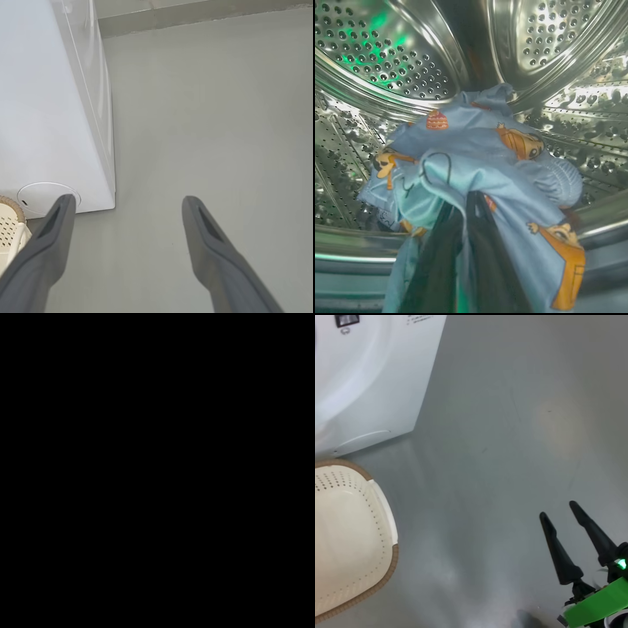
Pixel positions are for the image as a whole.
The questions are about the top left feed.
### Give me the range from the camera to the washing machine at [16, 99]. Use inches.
Around 11.1 inches

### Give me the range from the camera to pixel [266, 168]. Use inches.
Around 21.3 inches

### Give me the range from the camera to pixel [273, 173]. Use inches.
Around 21.0 inches

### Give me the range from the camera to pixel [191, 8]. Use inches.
Around 33.9 inches

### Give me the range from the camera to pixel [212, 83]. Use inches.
Around 28.6 inches

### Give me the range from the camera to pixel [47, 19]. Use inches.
Around 9.0 inches

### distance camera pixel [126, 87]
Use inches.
Around 28.8 inches

